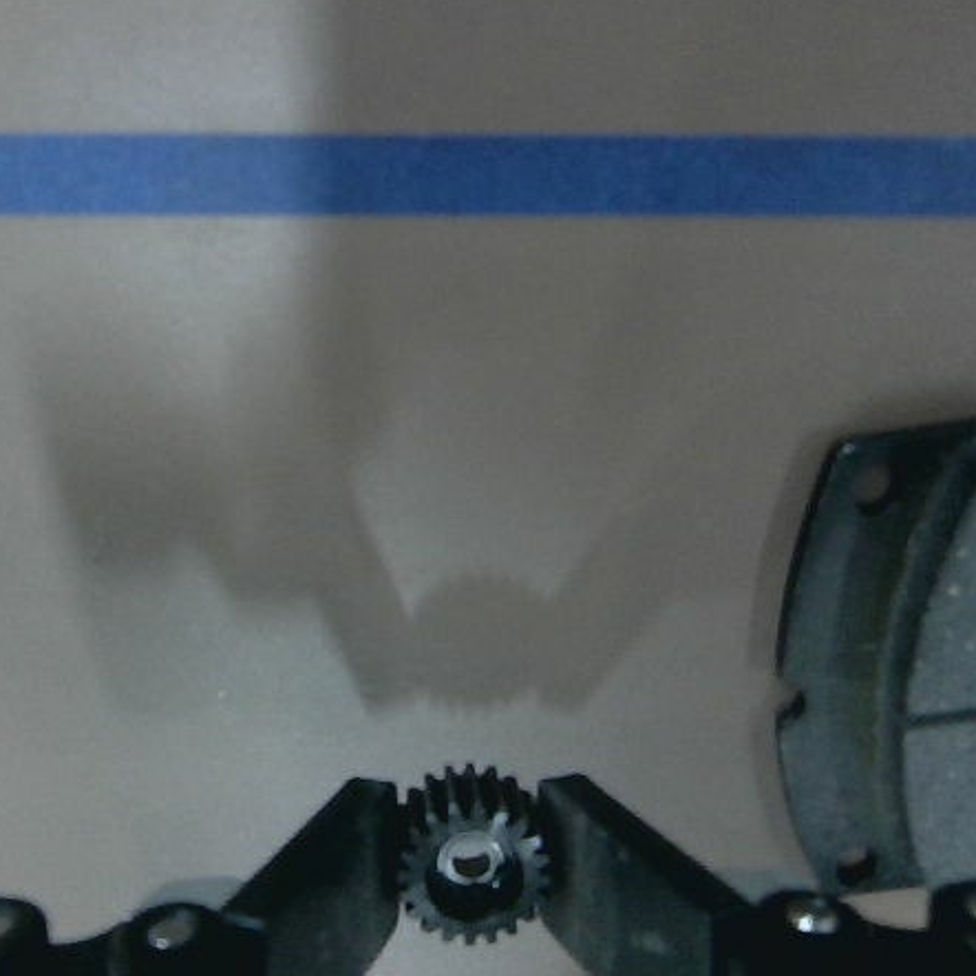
Operator: Find the depth of the small black toothed bearing gear.
Options: 24.8cm | 4.4cm | 14.0cm | 7.9cm
Robot: 14.0cm
